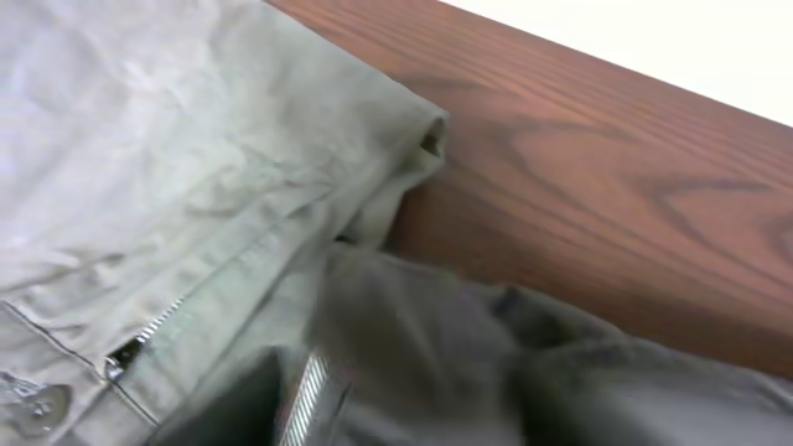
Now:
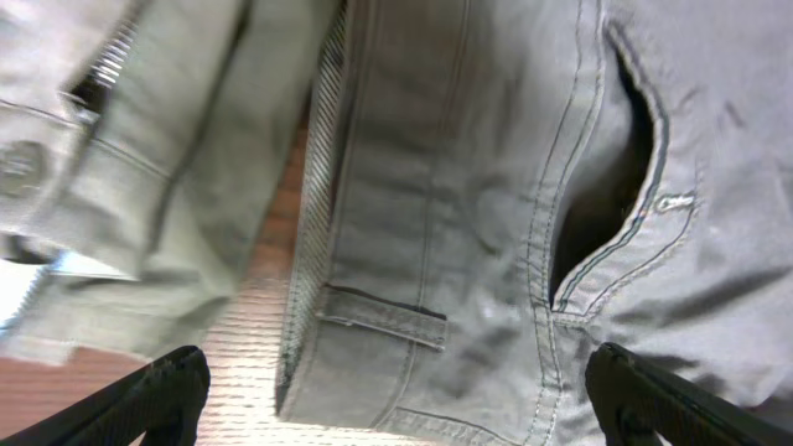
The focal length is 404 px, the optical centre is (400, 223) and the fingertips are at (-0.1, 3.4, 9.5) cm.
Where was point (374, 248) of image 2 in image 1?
out of view
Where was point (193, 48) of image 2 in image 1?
[220, 323]
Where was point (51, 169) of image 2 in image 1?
[69, 415]
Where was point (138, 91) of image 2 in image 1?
[163, 350]
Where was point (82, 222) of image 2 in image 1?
out of view
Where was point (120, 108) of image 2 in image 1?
[145, 359]
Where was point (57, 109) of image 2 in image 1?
[96, 362]
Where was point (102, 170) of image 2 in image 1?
[108, 415]
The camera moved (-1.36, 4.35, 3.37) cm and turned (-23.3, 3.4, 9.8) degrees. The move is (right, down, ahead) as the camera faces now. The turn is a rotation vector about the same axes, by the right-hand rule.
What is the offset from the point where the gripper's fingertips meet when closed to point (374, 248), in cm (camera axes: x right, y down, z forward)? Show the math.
Same point in image 1: out of view, so can't triangulate
Depth by eye ≈ 17.3 cm
Right of the camera = (x - centre x) * depth / focal length = (374 - 400) * 17.3 / 404 = -1.1 cm
Down from the camera = (y - centre y) * depth / focal length = (248 - 223) * 17.3 / 404 = 1.1 cm
From the fingertips = (right, down, depth) - fingertips = (-1.1, 1.1, 17.3) - (-0.1, 3.4, 9.5) = (-1.0, -2.3, 7.8) cm
Between the fingers? no
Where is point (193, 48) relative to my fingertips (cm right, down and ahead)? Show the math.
Same point in image 1: (220, 323)
Lens distortion: small
Corrected for the turn = (220, 323) rotated by (23.3, -3.4, -9.8) degrees = (202, 189)
Shift in y = 189 - 48 = 141 px
Pixels from centre = 189 - 223 = -34 px
Depth = (focal length * move down - pixels from centre * move ahead) / shift = (404 * 4.35 - (-34) * 3.37) / 141 = (1757.4 - (-114.58)) / 141 = 1871.98 / 141 = 13.3 cm
Right of the camera = (x - centre x) * depth / focal length = (193 - 400) * 13.3 / 404 = -6.8 cm
Down from the camera = (y - centre y) * depth / focal length = (48 - 223) * 13.3 / 404 = -5.8 cm
From the fingertips = (right, down, depth) - fingertips = (-6.8, -5.8, 13.3) - (-0.1, 3.4, 9.5) = (-6.7, -9.2, 3.8) cm
Between the fingers? no
